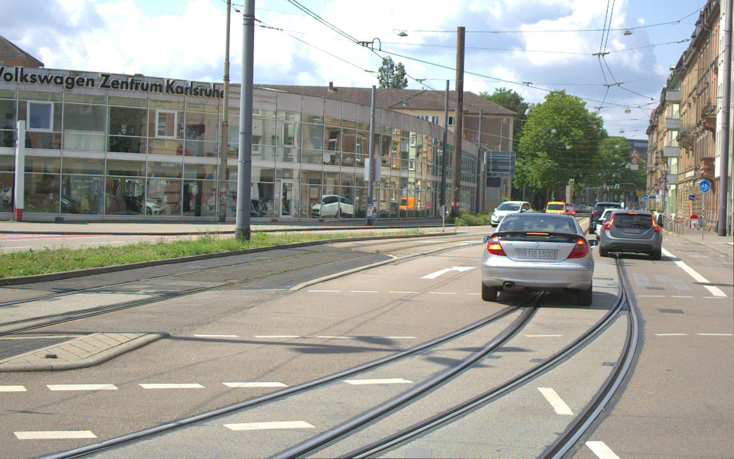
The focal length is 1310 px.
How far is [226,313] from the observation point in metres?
15.9

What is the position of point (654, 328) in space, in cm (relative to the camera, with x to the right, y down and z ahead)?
(355, 126, 1605)

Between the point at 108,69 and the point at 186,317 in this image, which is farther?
the point at 108,69

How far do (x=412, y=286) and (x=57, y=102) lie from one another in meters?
49.8

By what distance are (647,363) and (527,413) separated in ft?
11.3

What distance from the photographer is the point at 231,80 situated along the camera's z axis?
68.7 m

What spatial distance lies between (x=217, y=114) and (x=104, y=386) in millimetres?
61280

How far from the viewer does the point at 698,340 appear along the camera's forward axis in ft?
48.4

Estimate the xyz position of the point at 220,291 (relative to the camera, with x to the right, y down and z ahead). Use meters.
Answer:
(-2.07, 0.95, 18.80)

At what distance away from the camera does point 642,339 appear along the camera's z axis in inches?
590

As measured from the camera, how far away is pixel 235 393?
9.96 meters

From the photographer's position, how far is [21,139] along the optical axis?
62853mm

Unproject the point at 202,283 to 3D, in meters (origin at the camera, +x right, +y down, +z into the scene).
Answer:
(-2.51, 0.91, 20.37)

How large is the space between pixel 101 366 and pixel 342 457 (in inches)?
154

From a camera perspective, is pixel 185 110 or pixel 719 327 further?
pixel 185 110

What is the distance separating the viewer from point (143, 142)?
71.3 meters

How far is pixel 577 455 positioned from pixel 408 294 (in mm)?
11734

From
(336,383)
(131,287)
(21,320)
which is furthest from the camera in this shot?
(131,287)

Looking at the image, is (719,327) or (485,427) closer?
(485,427)

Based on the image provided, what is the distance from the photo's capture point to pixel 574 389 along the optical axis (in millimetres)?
10689

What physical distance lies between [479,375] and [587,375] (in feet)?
3.23

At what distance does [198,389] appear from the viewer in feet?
32.8

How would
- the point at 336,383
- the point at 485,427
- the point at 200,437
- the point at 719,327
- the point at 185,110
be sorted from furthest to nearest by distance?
the point at 185,110, the point at 719,327, the point at 336,383, the point at 485,427, the point at 200,437
